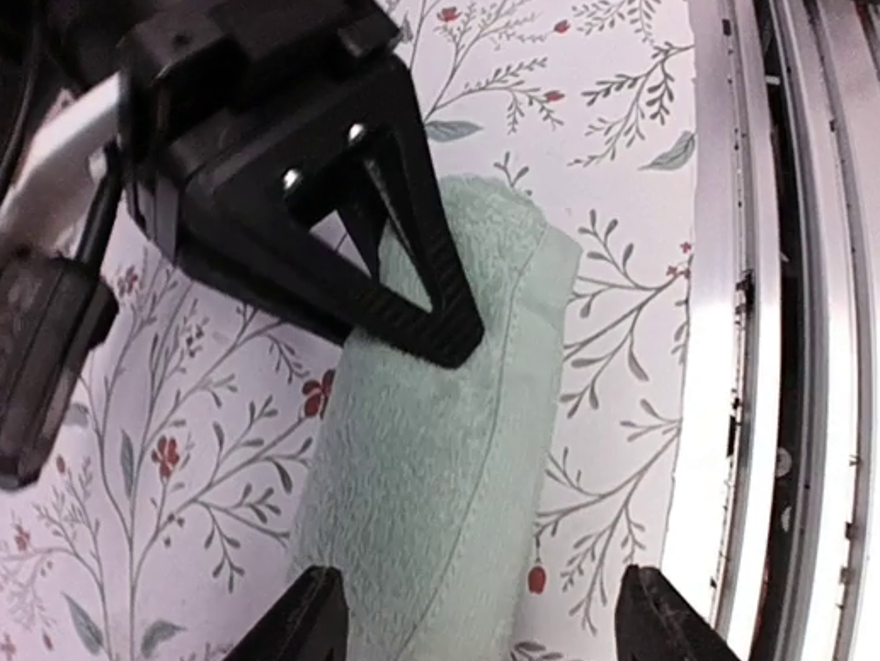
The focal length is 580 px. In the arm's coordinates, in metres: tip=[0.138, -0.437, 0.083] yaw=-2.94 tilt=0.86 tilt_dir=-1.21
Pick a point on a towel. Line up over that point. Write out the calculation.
Towel: at (426, 472)
Spot straight below the gripper: (501, 584)
Offset right in the picture ≈ -0.015 m
Offset up in the picture ≈ 0.025 m
Picture right, in the arm's axes = (cos(yaw), sin(yaw)) = (cos(-2.94), sin(-2.94)) = (-0.980, -0.200)
Picture up, in the arm's axes = (-sin(yaw), cos(yaw)) = (0.200, -0.980)
Move = offset right × picture right + offset up × picture up = -0.015 × (-0.980, -0.200) + 0.025 × (0.200, -0.980) = (0.020, -0.022) m
Target = tip + move = (0.138, -0.437) + (0.020, -0.022) = (0.158, -0.459) m
Distance to move = √(0.020² + (-0.022)²) = 0.030 m
Lined up already (within 0.02 m)? 0.030 ≥ 0.02, so no
